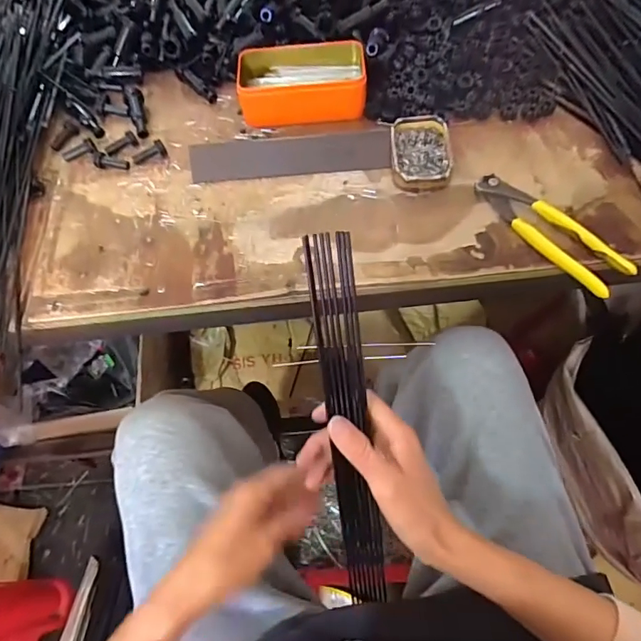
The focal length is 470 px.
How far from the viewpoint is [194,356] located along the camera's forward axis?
1.175 metres

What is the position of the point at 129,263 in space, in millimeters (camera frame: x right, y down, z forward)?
(-194, -58, 475)

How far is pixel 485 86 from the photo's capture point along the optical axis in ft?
1.712

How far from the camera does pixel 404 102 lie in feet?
1.721

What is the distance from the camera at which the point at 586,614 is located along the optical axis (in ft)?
1.028

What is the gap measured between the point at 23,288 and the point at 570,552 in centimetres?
58.0

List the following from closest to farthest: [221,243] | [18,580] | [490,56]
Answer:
[221,243], [490,56], [18,580]

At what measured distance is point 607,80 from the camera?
0.499 metres

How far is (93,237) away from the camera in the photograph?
492 millimetres

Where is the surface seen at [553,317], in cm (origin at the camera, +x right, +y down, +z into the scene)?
(54.2, -0.7, 108.7)

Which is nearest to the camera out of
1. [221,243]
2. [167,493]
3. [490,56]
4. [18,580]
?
[167,493]

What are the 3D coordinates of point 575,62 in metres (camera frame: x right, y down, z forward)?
(0.282, -0.286, 0.518)

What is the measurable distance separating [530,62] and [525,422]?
0.406m

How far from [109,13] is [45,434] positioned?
0.779 m

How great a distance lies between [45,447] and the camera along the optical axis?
0.972 m

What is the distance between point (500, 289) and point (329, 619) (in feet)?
2.907

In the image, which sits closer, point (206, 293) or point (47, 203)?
point (206, 293)

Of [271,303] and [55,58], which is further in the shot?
[55,58]

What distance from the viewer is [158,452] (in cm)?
44.0

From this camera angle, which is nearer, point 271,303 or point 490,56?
point 271,303

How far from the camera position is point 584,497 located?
2.291 ft

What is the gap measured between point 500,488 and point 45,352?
0.959 m

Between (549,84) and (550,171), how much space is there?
124 mm
